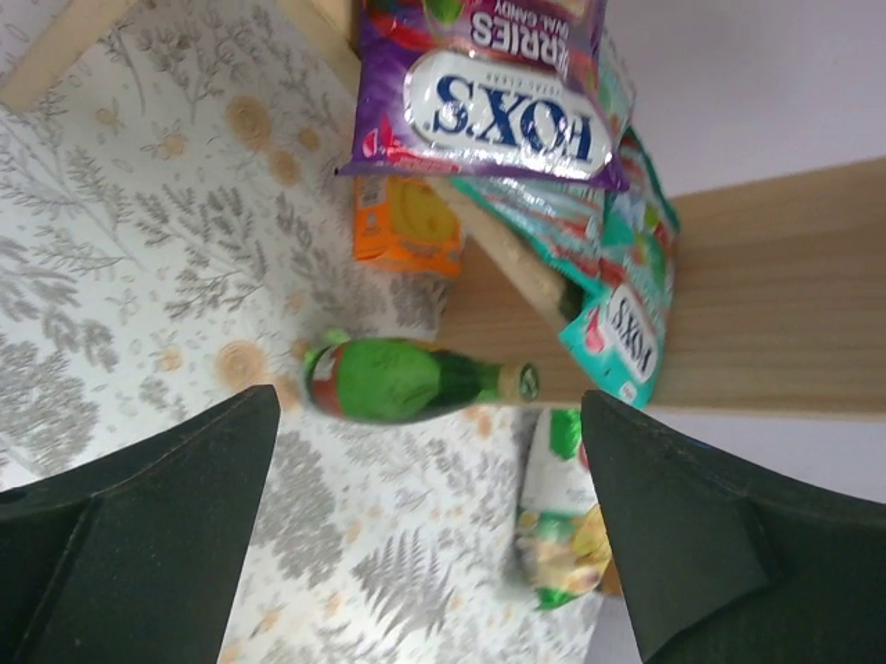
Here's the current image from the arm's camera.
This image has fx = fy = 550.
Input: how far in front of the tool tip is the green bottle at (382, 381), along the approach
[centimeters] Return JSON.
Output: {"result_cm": 13.8}
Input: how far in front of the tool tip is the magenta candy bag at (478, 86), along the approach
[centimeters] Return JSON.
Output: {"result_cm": 11.1}
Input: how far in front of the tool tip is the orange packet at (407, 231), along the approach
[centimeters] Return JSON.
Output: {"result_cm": 29.4}
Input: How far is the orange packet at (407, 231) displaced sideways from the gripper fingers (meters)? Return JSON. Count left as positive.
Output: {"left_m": 0.022}
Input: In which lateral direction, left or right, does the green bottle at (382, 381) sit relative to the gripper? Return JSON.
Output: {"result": "left"}
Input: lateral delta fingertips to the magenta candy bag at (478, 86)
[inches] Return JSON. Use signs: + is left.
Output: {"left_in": -0.7}
